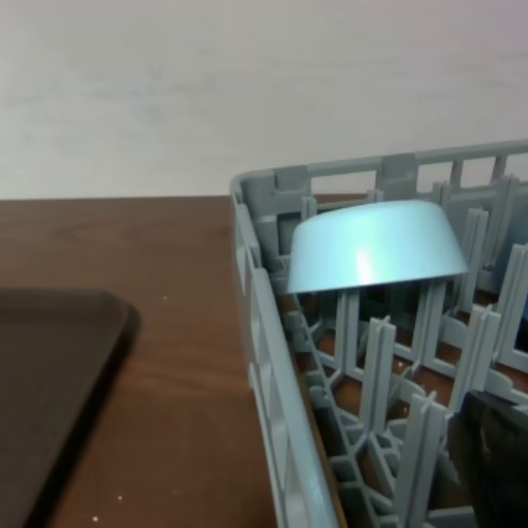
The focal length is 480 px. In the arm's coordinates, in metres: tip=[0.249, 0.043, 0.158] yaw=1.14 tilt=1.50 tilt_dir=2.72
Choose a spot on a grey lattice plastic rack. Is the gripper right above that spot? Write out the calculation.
Grey lattice plastic rack: at (360, 475)
Spot straight below the gripper: below the image
Offset right in the image ≈ 0.058 m
Offset up in the image ≈ 0.099 m
Image right, in the arm's axes = (cos(yaw), sin(yaw)) = (cos(1.14), sin(1.14)) = (0.418, 0.909)
Image up, in the arm's axes = (-sin(yaw), cos(yaw)) = (-0.909, 0.418)
Move = offset right × image right + offset up × image up = 0.058 × (0.418, 0.909) + 0.099 × (-0.909, 0.418) = (-0.066, 0.094) m
Goal = tip + move = (0.249, 0.043) + (-0.066, 0.094) = (0.183, 0.137) m
Length of the move = √((-0.066)² + 0.094²) = 0.115 m
Lined up (within 0.02 m)? 0.115 ≥ 0.02, so no
